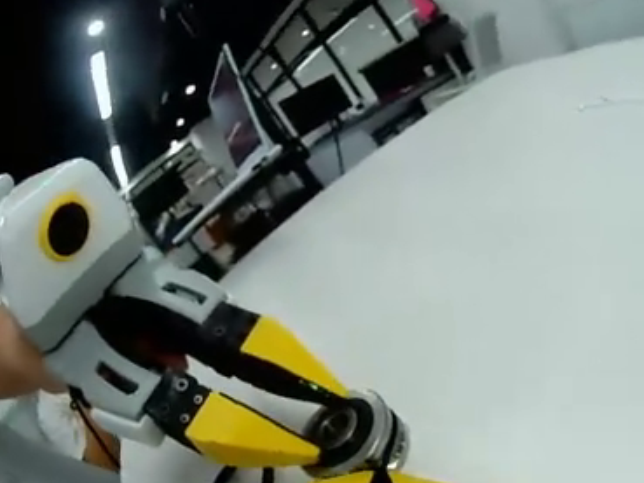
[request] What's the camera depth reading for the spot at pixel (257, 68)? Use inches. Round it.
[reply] 157 inches
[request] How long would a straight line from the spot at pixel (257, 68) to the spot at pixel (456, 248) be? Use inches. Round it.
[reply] 172 inches
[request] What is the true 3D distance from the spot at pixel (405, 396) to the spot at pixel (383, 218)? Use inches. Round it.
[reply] 9 inches
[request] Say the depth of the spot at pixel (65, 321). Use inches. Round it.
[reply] 5 inches
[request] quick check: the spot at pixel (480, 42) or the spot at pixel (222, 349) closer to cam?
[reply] The spot at pixel (222, 349)
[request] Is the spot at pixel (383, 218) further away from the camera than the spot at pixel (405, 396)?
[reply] Yes
